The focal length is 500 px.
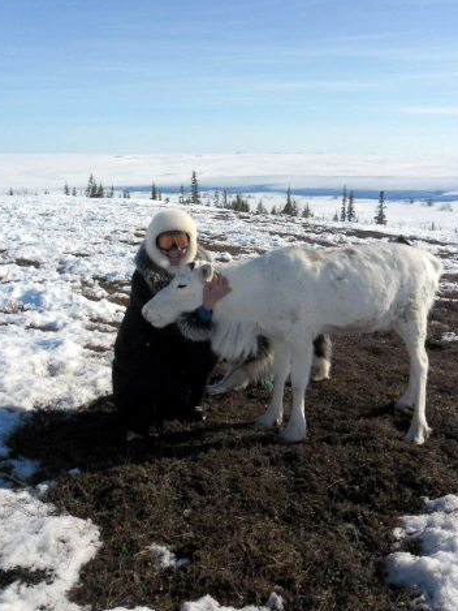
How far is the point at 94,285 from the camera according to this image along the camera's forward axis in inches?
426

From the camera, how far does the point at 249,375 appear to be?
6.35m

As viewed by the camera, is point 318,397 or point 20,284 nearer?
point 318,397

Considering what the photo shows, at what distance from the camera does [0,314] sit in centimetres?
853

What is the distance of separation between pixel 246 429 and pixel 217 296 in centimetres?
152

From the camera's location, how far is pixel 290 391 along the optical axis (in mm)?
6659

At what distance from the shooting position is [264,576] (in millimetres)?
3356

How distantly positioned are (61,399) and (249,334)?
2.31m

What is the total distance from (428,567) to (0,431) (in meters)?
4.10

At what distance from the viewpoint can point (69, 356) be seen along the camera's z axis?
6.99 meters

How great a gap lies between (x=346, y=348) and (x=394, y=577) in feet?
17.4

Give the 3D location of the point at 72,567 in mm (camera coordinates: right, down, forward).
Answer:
(-1056, 1763, 3367)

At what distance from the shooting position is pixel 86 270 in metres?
12.1

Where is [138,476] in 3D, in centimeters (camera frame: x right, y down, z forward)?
(-81, 153, 450)

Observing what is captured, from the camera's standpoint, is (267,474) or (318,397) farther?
(318,397)

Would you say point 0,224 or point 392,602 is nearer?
point 392,602

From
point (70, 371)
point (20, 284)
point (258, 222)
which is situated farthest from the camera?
point (258, 222)

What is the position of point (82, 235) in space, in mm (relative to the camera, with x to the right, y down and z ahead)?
(-5011, -2400, 17361)

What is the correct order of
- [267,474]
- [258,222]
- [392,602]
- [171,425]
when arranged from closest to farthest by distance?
[392,602]
[267,474]
[171,425]
[258,222]

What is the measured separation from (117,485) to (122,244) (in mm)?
12654

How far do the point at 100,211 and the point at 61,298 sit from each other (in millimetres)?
16149

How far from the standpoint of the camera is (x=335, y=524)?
396 cm

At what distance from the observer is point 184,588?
3252 mm
